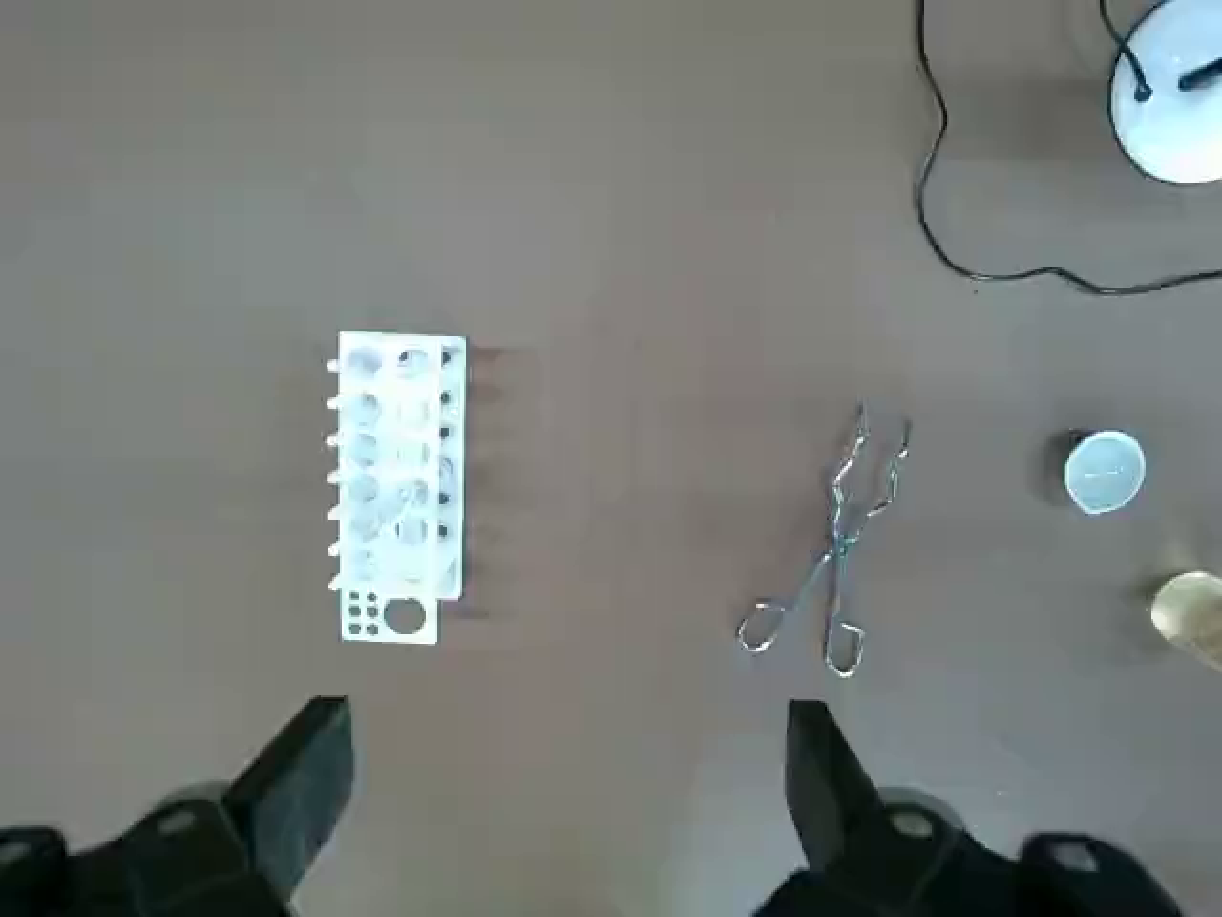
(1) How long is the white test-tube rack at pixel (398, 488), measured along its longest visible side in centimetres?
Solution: 22 centimetres
